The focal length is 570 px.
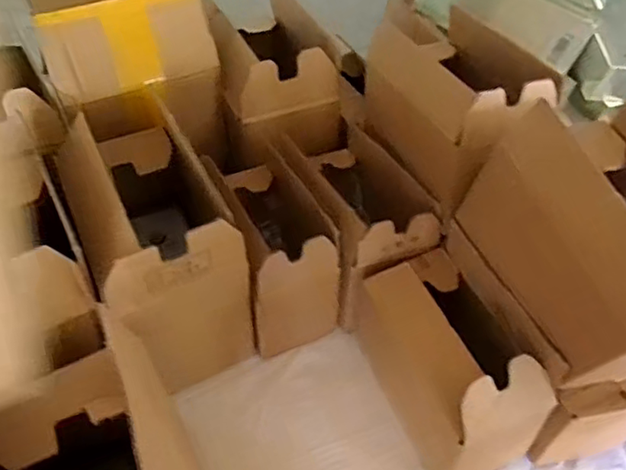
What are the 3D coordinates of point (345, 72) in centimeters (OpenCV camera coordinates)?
(4.6, -22.7, 80.7)

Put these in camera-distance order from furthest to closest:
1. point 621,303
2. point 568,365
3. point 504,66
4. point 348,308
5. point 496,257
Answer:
1. point 348,308
2. point 504,66
3. point 496,257
4. point 568,365
5. point 621,303

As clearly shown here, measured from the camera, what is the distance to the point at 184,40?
63.8 cm

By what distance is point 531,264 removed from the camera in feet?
1.49

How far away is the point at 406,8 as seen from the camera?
2.335 feet

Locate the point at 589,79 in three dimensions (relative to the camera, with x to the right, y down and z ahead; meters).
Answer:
(0.322, -0.181, 0.685)

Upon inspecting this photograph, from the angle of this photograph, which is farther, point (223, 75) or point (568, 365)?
point (223, 75)

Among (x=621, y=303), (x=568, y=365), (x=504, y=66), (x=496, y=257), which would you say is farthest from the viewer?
(x=504, y=66)

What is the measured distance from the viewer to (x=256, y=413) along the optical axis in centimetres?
61.7

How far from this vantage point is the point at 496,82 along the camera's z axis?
0.58 meters

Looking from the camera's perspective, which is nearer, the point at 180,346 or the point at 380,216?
the point at 180,346

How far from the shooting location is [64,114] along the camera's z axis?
60.8 centimetres

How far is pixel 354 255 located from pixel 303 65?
0.772ft

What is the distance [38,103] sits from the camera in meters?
0.59

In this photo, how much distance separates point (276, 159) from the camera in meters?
0.61

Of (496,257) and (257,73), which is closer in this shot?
(496,257)

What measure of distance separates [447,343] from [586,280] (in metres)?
0.15

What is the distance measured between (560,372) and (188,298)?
1.021 feet

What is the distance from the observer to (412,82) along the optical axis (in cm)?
54.5

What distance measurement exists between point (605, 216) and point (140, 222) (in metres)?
0.48

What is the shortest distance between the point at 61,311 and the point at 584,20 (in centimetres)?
60.1

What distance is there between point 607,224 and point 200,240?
293mm

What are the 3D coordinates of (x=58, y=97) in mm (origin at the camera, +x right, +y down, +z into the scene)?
(-272, -147, 596)
